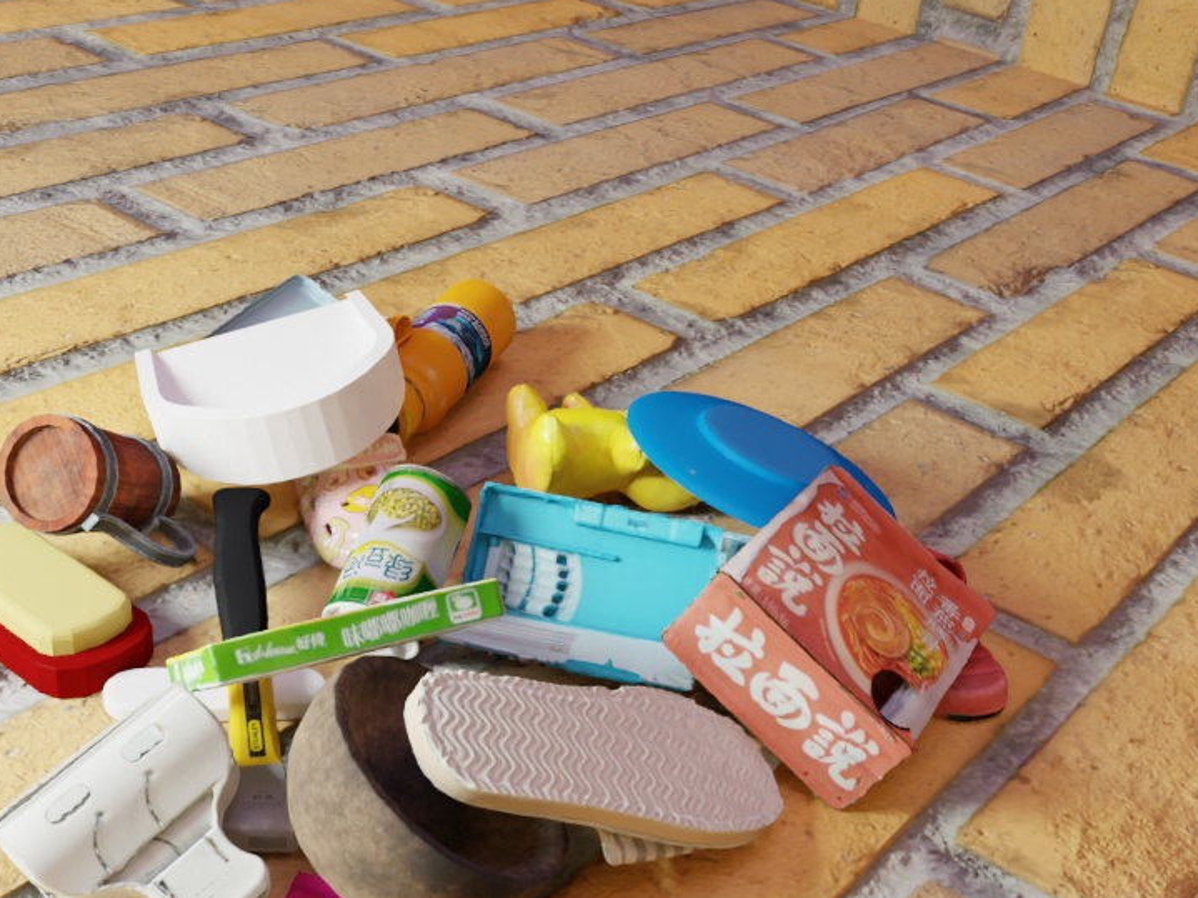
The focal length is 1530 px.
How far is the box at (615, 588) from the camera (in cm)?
105.1
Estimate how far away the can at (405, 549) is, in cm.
103.0
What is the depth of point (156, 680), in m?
0.962
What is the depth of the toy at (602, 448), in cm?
121.6
